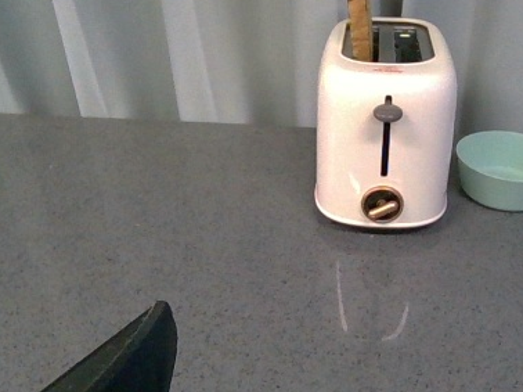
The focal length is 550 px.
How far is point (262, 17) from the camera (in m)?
0.72
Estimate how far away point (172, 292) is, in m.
0.48
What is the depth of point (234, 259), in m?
0.52
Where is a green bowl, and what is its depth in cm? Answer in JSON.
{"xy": [497, 159], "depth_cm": 66.8}
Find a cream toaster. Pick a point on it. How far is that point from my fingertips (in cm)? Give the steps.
Where the fingertips would meet: at (389, 325), depth ≈ 10.2 cm
Cream toaster: at (386, 110), depth ≈ 45.5 cm
Forward = object depth - fingertip depth = 45.5 - 10.2 = 35.3 cm
Right of the fingertips ≈ 2.8 cm
Down from the fingertips ≈ -10.2 cm
Straight-line distance = sqrt(forward^2 + right^2 + down^2) = sqrt(35.3^2 + 2.8^2 + (-10.2)^2) = 36.9 cm
